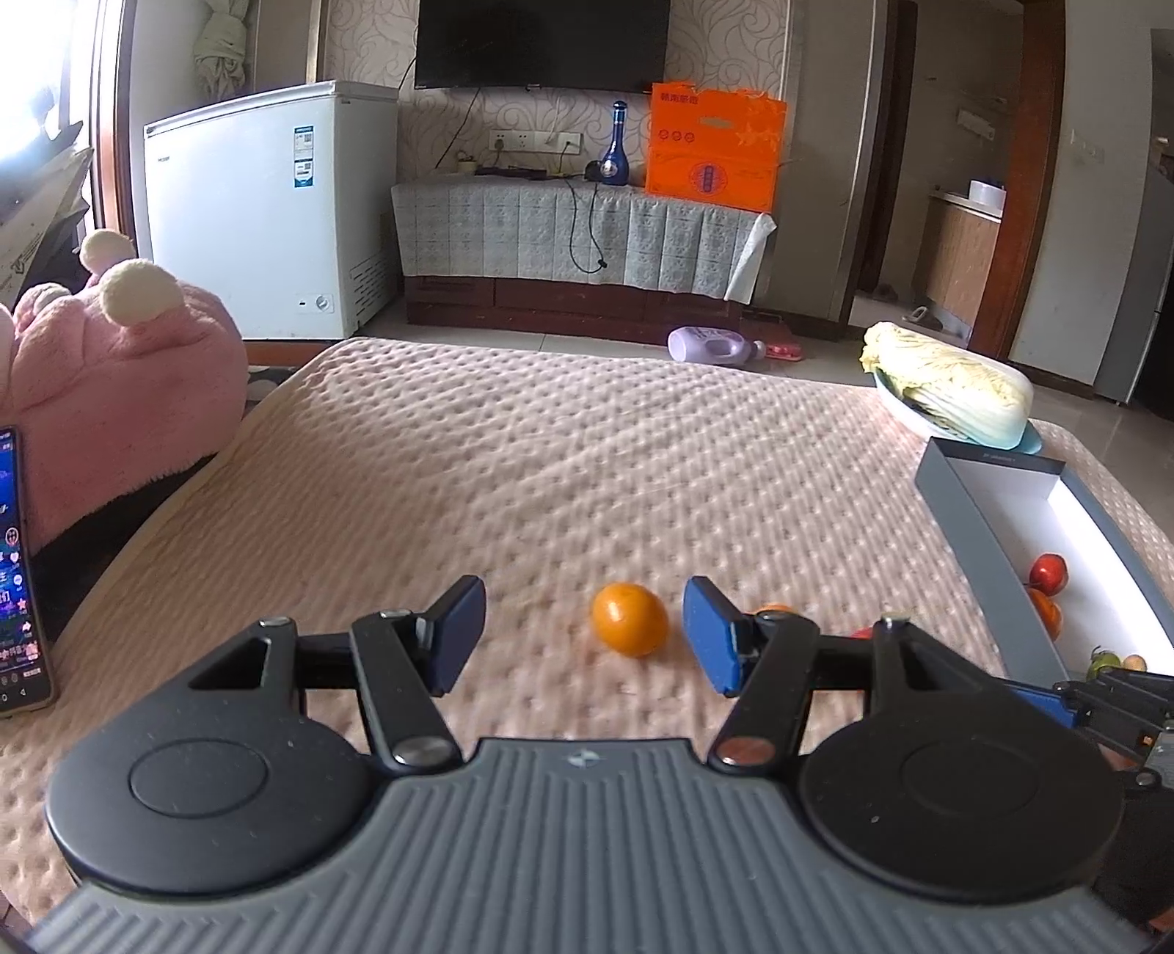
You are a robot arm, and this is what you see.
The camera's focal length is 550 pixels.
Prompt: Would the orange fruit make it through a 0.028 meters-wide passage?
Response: no

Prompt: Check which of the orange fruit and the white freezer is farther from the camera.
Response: white freezer

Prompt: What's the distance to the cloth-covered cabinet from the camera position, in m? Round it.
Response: 1.6

